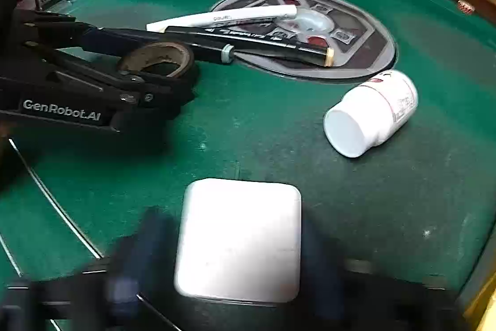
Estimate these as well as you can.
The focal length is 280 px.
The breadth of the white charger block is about 2.0 inches.
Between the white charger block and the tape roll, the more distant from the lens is the tape roll.
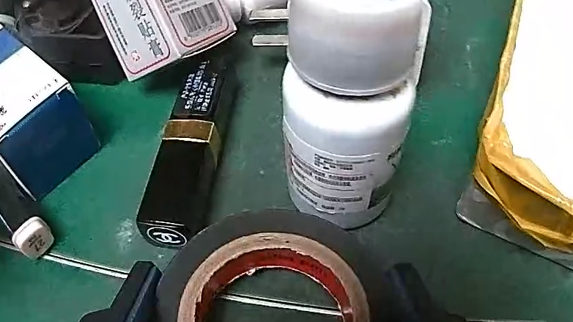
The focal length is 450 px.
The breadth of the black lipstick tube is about 0.8 inches.
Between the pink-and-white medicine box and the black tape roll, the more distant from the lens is the pink-and-white medicine box.
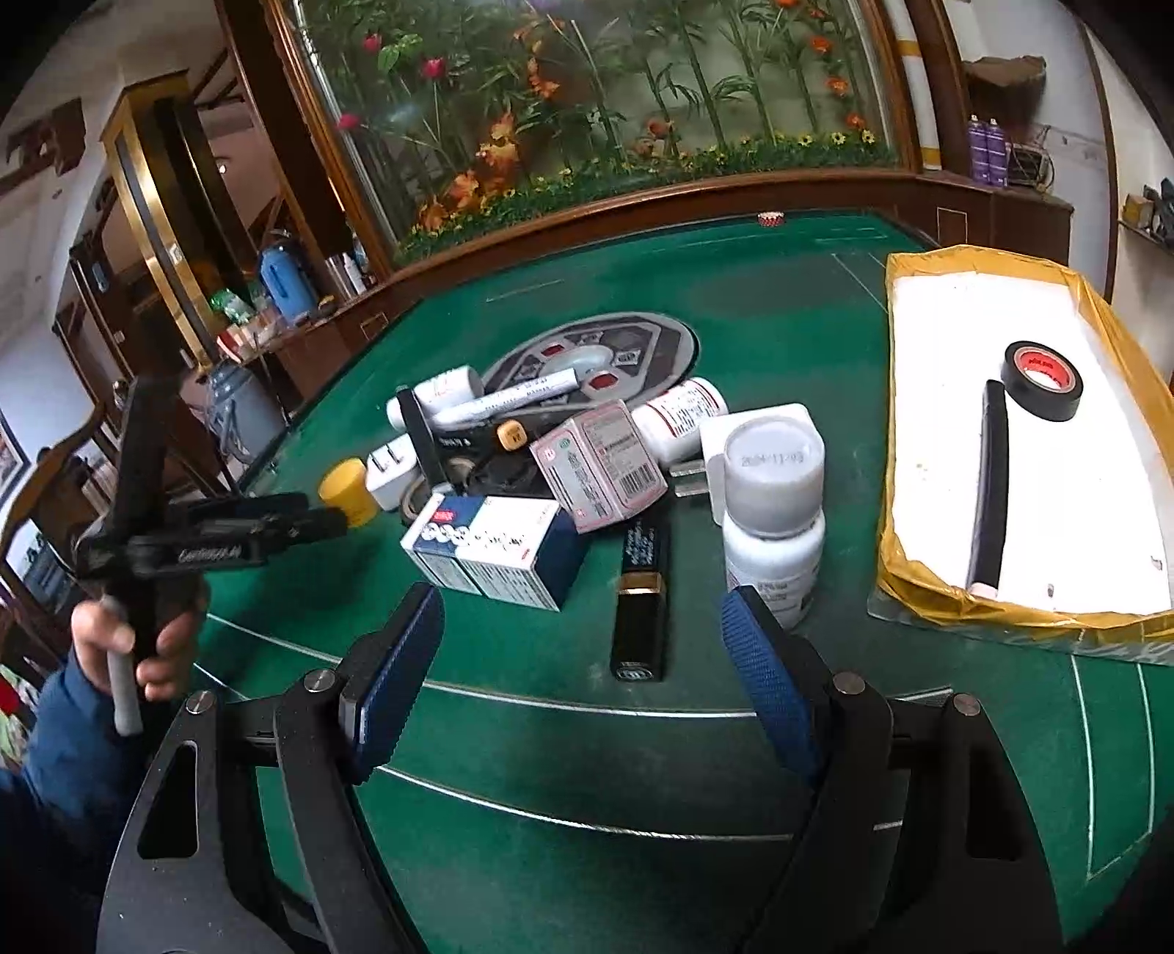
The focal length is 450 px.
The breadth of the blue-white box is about 1.9 inches.
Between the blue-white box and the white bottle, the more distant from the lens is the blue-white box.
